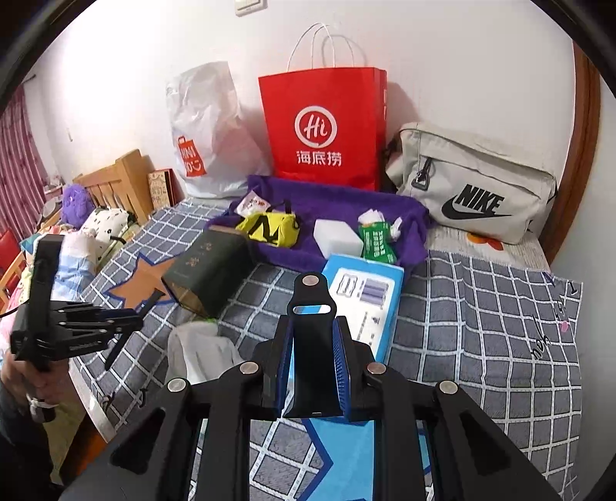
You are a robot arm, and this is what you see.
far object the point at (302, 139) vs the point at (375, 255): point at (302, 139)
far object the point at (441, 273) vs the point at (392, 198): point at (392, 198)
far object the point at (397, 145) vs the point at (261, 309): point at (397, 145)
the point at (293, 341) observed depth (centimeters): 11.0
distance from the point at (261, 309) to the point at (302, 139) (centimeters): 33.0
